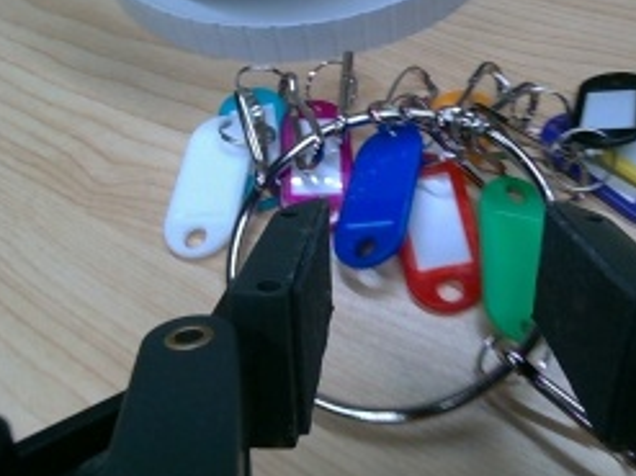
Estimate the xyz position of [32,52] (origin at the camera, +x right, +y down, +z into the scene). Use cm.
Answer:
(-10.6, -7.0, 22.3)

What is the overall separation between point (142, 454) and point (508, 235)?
10.9 centimetres

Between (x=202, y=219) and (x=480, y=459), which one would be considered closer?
(x=480, y=459)

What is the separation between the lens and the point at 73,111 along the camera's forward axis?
20.2 cm

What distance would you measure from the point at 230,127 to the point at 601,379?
13.2 cm

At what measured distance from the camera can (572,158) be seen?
0.502 ft

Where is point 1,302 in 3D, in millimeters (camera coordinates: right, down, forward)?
(-85, 17, 165)

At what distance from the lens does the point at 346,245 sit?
5.85 inches

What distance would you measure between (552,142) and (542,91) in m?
0.03

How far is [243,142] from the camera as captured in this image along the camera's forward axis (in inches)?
6.75

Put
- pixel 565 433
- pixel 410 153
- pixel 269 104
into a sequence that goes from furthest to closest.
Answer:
pixel 269 104
pixel 410 153
pixel 565 433

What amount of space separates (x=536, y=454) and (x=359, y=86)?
0.416 ft

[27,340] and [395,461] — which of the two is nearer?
[395,461]

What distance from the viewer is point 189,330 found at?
0.243 ft

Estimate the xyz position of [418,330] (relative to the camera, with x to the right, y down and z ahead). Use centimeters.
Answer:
(2.6, 2.4, 14.1)

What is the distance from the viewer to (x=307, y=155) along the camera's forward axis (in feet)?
0.55

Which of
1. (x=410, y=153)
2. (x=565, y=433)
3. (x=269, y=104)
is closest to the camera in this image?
(x=565, y=433)

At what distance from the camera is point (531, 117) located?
0.561ft

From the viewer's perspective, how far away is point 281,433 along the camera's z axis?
8.0 centimetres

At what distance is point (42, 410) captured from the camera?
0.480 feet

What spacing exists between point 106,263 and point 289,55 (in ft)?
0.30

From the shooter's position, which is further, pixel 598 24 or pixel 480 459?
pixel 598 24

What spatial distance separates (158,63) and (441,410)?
158 mm
